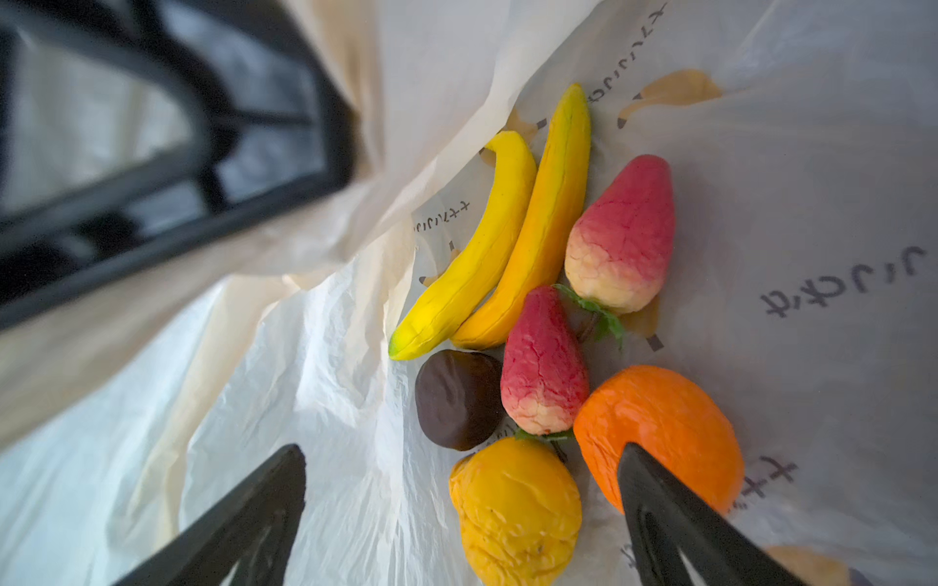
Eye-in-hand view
Operator: Which side of the image, left or right, is farther from the orange tangerine at column 659, row 431?
[A] left [B] right
Robot: A
Operator: Which should a helper touch first if told to work through the objects from left to right in this photo, the orange tangerine at column 659, row 431 or the lumpy yellow-orange fruit at column 515, row 507?
[A] the lumpy yellow-orange fruit [B] the orange tangerine
Robot: A
Operator: Suppose you list the objects from nearest to farthest relative to the camera. Is the dark purple fruit at column 457, row 400 listed earlier than the orange tangerine at column 659, row 431?
[A] yes [B] no
Robot: B
